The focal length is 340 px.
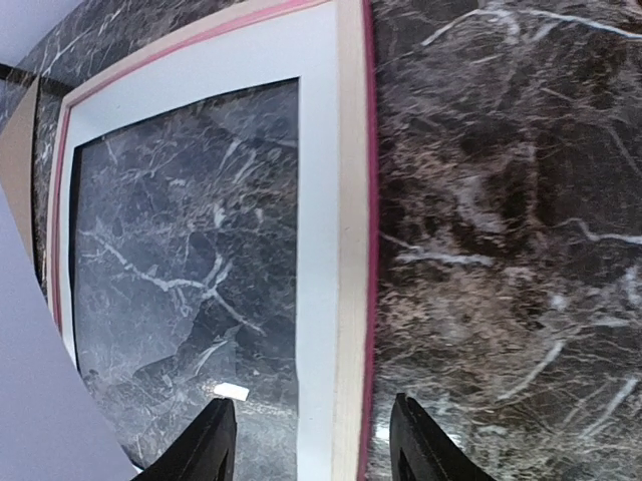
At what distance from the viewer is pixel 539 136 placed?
0.137 meters

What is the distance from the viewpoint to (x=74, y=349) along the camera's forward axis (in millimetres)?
294

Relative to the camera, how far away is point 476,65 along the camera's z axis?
0.149 meters

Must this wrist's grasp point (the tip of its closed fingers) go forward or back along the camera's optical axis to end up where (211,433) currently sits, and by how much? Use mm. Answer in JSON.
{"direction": "back", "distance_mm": 19}

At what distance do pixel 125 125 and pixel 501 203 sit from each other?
11.35 inches

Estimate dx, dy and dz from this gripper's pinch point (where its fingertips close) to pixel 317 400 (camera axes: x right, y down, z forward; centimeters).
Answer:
(0.3, 3.8, 8.8)

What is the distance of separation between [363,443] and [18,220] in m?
0.511

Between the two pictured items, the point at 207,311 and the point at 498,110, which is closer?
the point at 498,110

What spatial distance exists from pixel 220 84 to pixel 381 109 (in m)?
0.116

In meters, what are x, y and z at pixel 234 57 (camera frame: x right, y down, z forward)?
(-0.053, -0.126, 0.209)

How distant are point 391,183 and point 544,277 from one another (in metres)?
0.089

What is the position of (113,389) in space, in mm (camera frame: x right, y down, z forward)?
(-185, 138, 264)

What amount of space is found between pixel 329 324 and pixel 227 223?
3.44 inches

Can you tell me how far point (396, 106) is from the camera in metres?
0.167

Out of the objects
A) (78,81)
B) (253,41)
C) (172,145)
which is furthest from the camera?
(78,81)

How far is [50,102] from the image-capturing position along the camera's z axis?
0.346 m

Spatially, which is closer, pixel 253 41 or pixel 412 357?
pixel 412 357

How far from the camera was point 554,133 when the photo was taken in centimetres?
13.3

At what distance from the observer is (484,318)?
0.483 feet

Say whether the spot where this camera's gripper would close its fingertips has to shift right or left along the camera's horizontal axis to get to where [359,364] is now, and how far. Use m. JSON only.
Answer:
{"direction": "right", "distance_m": 0.024}

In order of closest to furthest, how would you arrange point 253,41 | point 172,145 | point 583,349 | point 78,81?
point 583,349 < point 253,41 < point 172,145 < point 78,81

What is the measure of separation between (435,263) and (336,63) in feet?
0.400

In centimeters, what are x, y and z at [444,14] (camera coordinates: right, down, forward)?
(7.5, -12.7, 15.5)

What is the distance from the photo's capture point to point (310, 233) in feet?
0.606

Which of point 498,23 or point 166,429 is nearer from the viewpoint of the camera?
point 498,23

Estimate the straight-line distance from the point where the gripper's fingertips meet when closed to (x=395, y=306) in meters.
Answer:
0.085

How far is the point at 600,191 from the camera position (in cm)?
12.4
